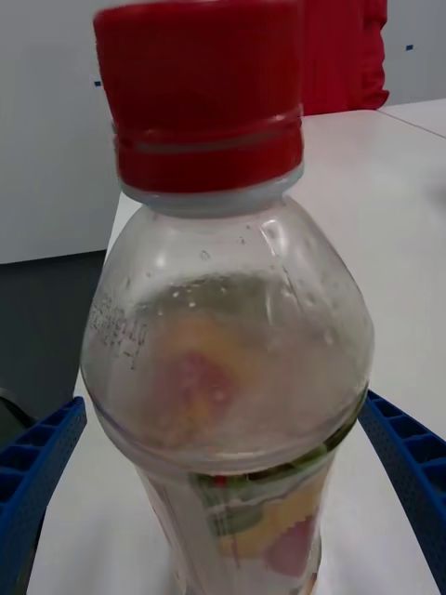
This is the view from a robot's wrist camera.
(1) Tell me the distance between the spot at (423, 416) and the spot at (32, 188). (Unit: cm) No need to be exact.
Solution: 189 cm
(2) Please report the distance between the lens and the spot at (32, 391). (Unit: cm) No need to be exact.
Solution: 126 cm
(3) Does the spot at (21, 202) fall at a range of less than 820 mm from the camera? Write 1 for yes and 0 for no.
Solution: 0
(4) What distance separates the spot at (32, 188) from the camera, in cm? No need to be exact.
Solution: 171 cm
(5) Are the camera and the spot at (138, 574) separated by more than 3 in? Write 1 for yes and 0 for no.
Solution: 1
